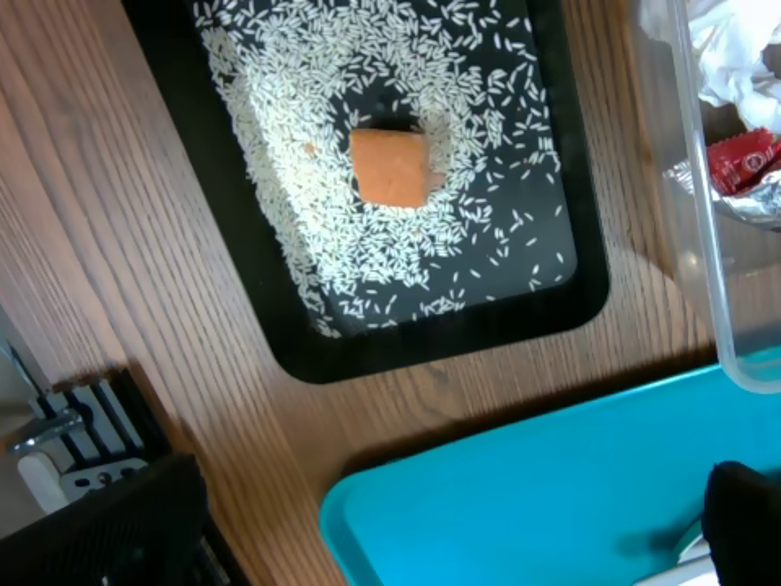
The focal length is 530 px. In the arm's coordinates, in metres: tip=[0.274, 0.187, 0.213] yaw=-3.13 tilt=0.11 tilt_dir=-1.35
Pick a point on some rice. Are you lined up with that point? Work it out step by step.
Rice: at (420, 244)
Going straight down, the gripper lands at: (463, 222)
Error right in the picture ≈ -0.024 m
Error up in the picture ≈ -0.014 m
Picture right, in the arm's axes = (cos(yaw), sin(yaw)) = (cos(-3.13), sin(-3.13)) = (-1.000, -0.012)
Picture up, in the arm's axes = (-sin(yaw), cos(yaw)) = (0.012, -1.000)
Move = error right × picture right + error up × picture up = -0.024 × (-1.000, -0.012) + (-0.014) × (0.012, -1.000) = (0.024, 0.014) m
Goal = tip + move = (0.274, 0.187) + (0.024, 0.014) = (0.298, 0.201) m
Length of the move = √(0.024² + 0.014²) = 0.028 m
Lined up (within 0.02 m)? 0.028 ≥ 0.02, so no
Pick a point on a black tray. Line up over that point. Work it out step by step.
Black tray: at (567, 310)
Going straight down, the gripper lands at: (463, 222)
Error right in the picture ≈ 0.058 m
Error up in the picture ≈ -0.045 m
Picture right, in the arm's axes = (cos(yaw), sin(yaw)) = (cos(-3.13), sin(-3.13)) = (-1.000, -0.012)
Picture up, in the arm's axes = (-sin(yaw), cos(yaw)) = (0.012, -1.000)
Move = error right × picture right + error up × picture up = 0.058 × (-1.000, -0.012) + (-0.045) × (0.012, -1.000) = (-0.059, 0.044) m
Goal = tip + move = (0.274, 0.187) + (-0.059, 0.044) = (0.215, 0.231) m
Length of the move = √((-0.059)² + 0.044²) = 0.074 m
Lined up to begin with (within 0.02 m)? 0.074 ≥ 0.02, so no
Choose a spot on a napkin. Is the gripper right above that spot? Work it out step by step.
Napkin: at (733, 59)
Going straight down, the gripper lands at: (463, 222)
Error right in the picture ≈ 0.114 m
Error up in the picture ≈ 0.084 m
Picture right, in the arm's axes = (cos(yaw), sin(yaw)) = (cos(-3.13), sin(-3.13)) = (-1.000, -0.012)
Picture up, in the arm's axes = (-sin(yaw), cos(yaw)) = (0.012, -1.000)
Move = error right × picture right + error up × picture up = 0.114 × (-1.000, -0.012) + 0.084 × (0.012, -1.000) = (-0.113, -0.085) m
Goal = tip + move = (0.274, 0.187) + (-0.113, -0.085) = (0.161, 0.102) m
Length of the move = √((-0.113)² + (-0.085)²) = 0.141 m
Lined up (within 0.02 m)? 0.141 ≥ 0.02, so no
